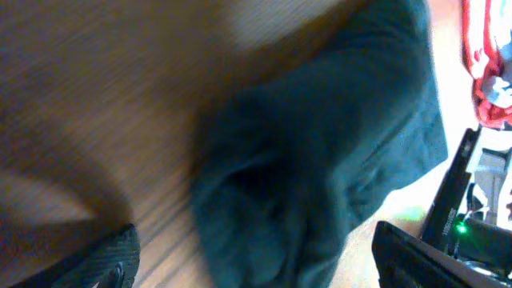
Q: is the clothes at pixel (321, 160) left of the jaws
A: nope
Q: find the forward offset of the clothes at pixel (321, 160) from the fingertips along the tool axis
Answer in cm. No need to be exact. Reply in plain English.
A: To be level with the clothes at pixel (321, 160), the gripper must still advance 3 centimeters.
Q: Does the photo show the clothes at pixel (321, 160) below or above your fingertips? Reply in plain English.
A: In the photo, the clothes at pixel (321, 160) is above the fingertips.
